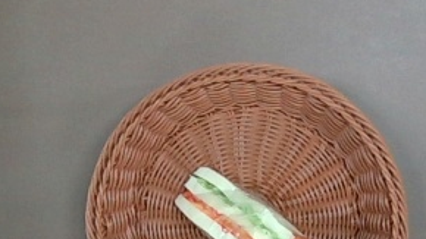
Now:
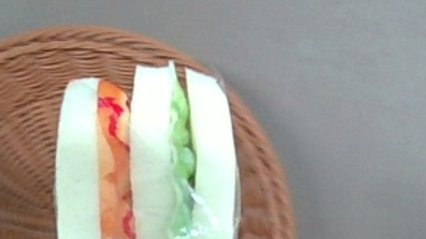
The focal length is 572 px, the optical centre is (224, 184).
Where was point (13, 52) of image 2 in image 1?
[168, 96]
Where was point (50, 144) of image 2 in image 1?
[198, 161]
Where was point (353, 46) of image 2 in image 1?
[411, 35]
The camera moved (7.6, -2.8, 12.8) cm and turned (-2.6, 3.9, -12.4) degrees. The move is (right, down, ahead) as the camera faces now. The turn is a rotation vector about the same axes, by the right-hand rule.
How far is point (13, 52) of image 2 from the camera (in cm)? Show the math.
Match in image 1: (168, 96)
Lens distortion: small
With the camera's turn undone = (168, 96) rotated by (2.6, -3.9, 12.4) degrees = (151, 54)
Parallax in x = 151 - 13 = 138 px
Pixels from centre = 151 - 224 = -73 px
Depth = (focal length * move right - pixels from centre * move ahead) / parallax = (572 * 7.6 - (-73) * 12.8) / 138 = (4347.2 - (-934.4)) / 138 = 5281.6 / 138 = 38.3 cm
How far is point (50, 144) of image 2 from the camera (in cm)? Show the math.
Match in image 1: (198, 161)
Lens distortion: small
With the camera's turn undone = (198, 161) rotated by (2.6, -3.9, 12.4) degrees = (167, 126)
Parallax in x = 167 - 50 = 117 px
Pixels from centre = 167 - 224 = -57 px
Depth = (focal length * move right - pixels from centre * move ahead) / parallax = (572 * 7.6 - (-57) * 12.8) / 117 = (4347.2 - (-729.6)) / 117 = 5076.8 / 117 = 43.4 cm
